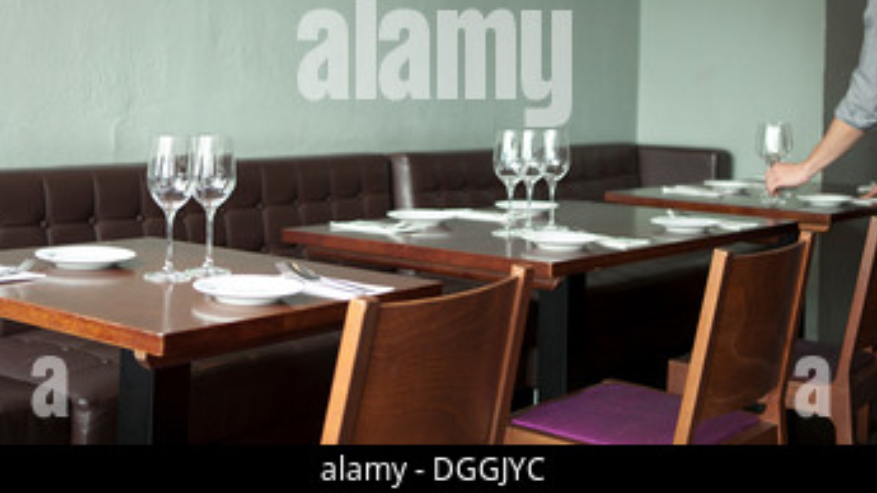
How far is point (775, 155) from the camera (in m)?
3.605
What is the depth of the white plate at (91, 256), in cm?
214.1
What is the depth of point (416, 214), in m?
3.002
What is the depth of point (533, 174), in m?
2.773
